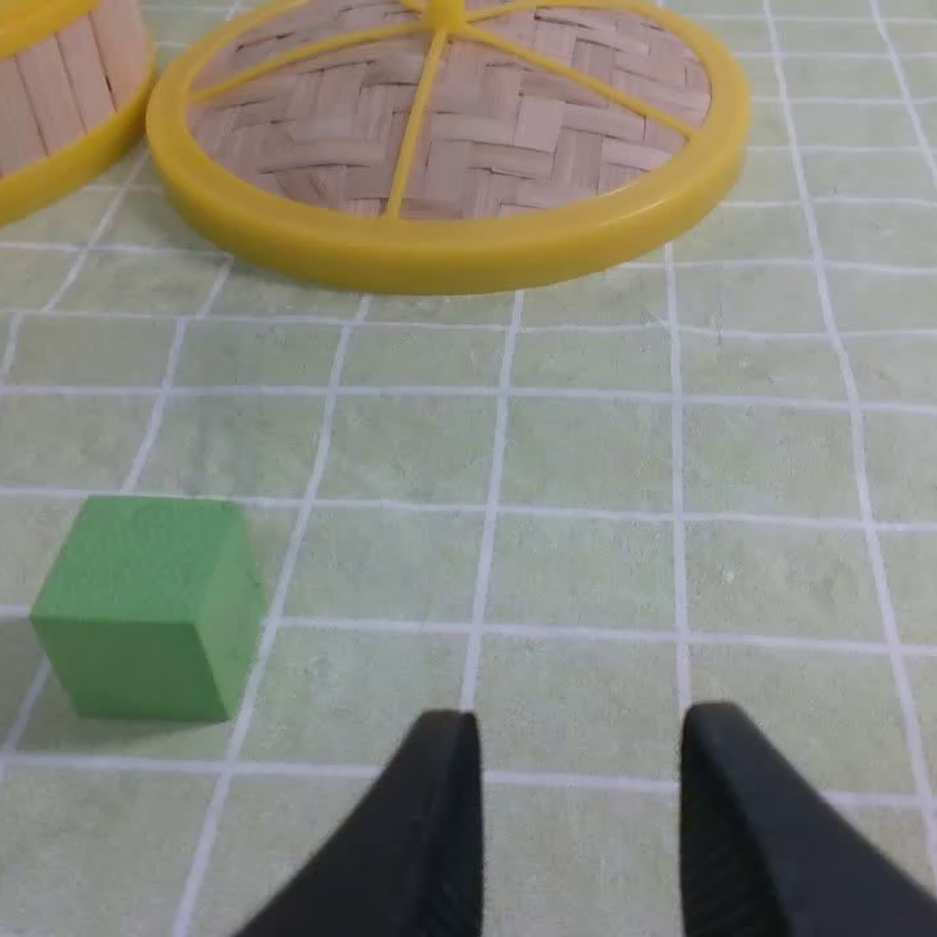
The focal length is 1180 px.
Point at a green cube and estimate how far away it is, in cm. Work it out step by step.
Location: (149, 603)
Opposite edges: (34, 604), (262, 613)
Size in the image = sqrt((262 - 34)^2 + (613 - 604)^2) = 228 px
Real size: about 5.0 cm
Depth = focal length * real size / size in the image = 1180 * 5.0 / 228 = 25.9 cm
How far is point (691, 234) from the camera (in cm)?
39.7
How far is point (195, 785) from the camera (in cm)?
24.5
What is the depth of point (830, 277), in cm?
37.7
